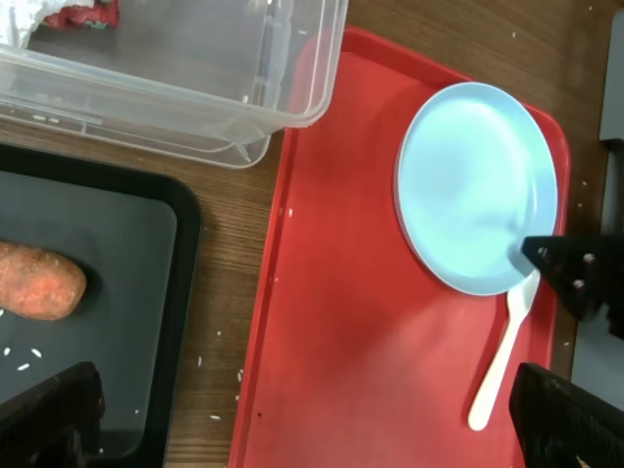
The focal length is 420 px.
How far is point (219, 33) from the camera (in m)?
0.296
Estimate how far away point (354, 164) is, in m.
0.338
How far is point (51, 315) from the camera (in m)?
0.225
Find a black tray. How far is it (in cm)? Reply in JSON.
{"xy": [128, 286], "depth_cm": 26.9}
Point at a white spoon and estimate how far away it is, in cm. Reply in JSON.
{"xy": [502, 351], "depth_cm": 38.3}
